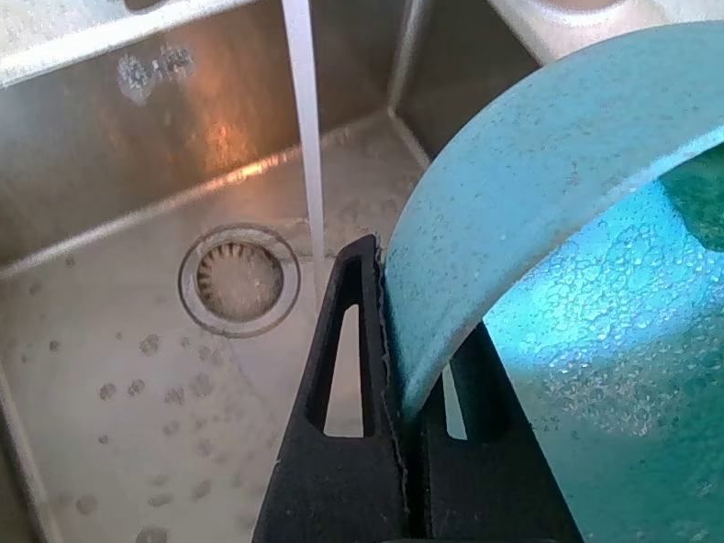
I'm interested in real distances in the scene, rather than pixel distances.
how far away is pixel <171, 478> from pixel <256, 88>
34.9 centimetres
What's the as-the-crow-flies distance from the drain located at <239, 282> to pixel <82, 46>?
25.0 centimetres
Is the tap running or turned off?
The tap is running, with a stream of water falling into the sink.
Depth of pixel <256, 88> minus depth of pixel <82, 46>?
12.6 centimetres
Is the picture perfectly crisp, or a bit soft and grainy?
A bit soft and grainy
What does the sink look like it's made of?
Metal, likely stainless steel
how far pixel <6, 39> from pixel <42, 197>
14.7 centimetres
